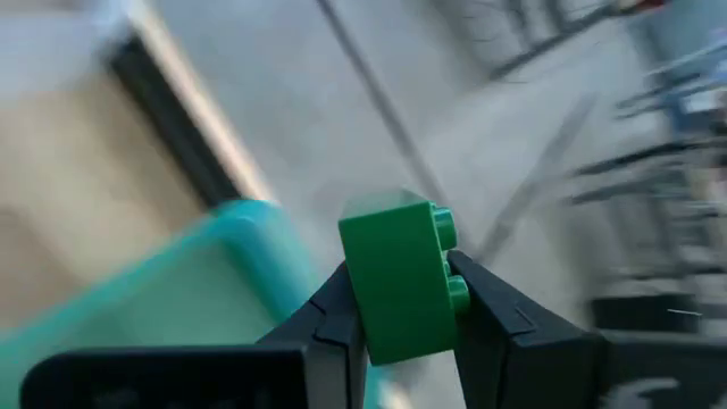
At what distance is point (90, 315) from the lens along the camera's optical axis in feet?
0.554

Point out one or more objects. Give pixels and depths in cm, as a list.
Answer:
- green block (400, 278): 7.7 cm
- studs (449, 231): 8.4 cm

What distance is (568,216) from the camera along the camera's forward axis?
9.389 feet

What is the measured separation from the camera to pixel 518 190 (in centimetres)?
240.4

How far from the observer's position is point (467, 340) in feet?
0.254

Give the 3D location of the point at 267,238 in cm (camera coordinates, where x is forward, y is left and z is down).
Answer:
(19.1, 5.4, 1.7)

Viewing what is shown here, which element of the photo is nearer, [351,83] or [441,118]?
[351,83]

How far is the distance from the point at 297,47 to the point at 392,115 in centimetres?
52.6

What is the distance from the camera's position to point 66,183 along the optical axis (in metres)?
0.177

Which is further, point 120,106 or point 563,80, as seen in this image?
point 563,80

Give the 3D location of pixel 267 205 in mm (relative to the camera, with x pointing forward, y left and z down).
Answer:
(173, 49, 0)

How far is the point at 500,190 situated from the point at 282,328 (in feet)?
7.612

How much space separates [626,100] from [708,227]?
1.527 m

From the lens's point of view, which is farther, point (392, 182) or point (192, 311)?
point (392, 182)

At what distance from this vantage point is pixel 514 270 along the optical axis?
6.918 feet

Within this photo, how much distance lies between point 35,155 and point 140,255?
0.214 ft

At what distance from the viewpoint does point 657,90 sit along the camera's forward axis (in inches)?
131.68

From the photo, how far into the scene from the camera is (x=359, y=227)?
0.254 feet
